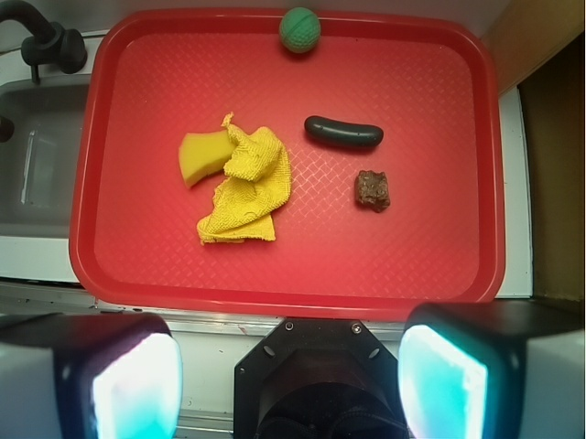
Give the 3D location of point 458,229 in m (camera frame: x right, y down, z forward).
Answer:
(0.174, 0.005, 0.285)

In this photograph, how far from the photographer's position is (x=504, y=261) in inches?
10.64

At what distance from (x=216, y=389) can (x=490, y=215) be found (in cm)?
30.9

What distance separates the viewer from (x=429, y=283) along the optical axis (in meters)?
0.281

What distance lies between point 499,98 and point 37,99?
50.4 centimetres

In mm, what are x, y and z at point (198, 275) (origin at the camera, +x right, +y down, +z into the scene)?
(-77, 50, 289)

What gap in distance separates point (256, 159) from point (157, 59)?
177 mm

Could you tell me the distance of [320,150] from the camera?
0.972 ft

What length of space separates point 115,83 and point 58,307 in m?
0.241

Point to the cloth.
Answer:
(248,187)

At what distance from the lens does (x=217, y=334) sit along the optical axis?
0.934ft

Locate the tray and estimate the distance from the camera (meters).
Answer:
(440, 248), 0.284 meters

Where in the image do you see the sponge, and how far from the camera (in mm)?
[202,158], 280 mm

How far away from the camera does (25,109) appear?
314 millimetres

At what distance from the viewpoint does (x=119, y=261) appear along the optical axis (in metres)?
0.292

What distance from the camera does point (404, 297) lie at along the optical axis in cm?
28.1

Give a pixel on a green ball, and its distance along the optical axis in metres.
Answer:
(301, 29), 0.278 metres

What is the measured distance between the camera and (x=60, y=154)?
1.008 feet
